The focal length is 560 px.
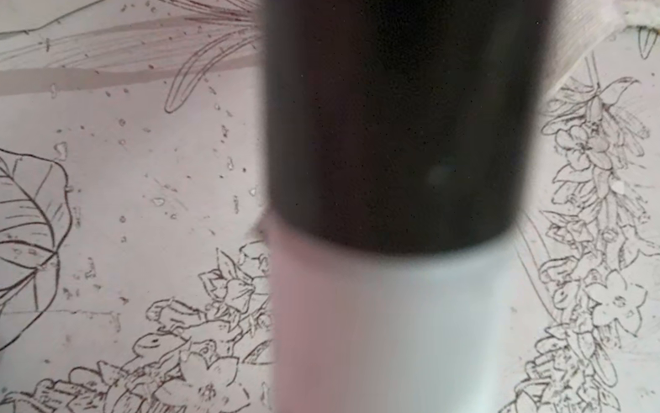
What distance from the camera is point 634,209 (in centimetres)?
19.6

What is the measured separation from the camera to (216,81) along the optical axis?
0.203 m

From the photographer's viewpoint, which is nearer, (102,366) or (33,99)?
(102,366)

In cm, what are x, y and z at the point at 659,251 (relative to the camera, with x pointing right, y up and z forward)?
(11.4, -1.4, 19.0)

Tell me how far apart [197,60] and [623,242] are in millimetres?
161

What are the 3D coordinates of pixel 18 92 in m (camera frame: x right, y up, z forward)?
(-0.102, 0.035, 0.192)

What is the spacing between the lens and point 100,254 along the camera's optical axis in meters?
0.169

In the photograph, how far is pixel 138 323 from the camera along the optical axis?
6.34 inches

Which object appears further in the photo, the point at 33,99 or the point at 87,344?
the point at 33,99

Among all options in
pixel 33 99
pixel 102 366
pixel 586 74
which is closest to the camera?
pixel 102 366

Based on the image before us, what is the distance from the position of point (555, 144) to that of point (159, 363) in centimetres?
15.2

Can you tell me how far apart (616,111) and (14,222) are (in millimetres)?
213

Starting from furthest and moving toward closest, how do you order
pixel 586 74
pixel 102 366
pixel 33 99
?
1. pixel 586 74
2. pixel 33 99
3. pixel 102 366

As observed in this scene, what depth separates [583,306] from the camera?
0.580 feet

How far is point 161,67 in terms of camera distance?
0.668 ft

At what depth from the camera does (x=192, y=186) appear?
18.3 cm

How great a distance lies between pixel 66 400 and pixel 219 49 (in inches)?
4.75

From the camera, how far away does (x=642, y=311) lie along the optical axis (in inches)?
7.03

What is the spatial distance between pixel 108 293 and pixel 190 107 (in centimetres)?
6.6

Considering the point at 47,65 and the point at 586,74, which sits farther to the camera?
the point at 586,74

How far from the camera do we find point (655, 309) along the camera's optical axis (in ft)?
0.587

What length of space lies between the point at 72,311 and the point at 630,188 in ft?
0.616

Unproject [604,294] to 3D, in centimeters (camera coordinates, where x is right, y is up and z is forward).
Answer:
(8.9, -2.7, 18.0)
